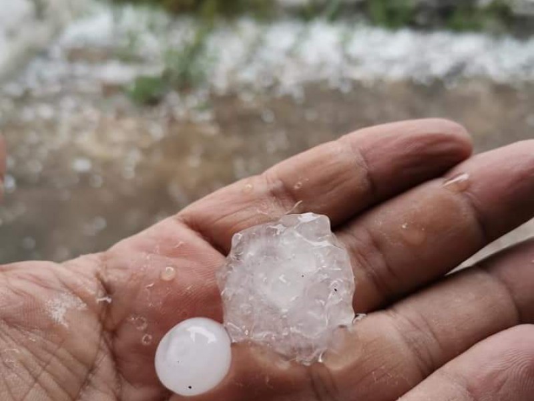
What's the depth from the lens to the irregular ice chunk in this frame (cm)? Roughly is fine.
22
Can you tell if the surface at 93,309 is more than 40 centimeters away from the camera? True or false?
False.
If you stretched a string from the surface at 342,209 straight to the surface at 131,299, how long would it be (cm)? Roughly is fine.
6
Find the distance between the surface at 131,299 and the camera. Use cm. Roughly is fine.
23
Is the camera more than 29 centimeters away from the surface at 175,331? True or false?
False.
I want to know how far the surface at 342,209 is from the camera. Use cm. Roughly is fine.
23
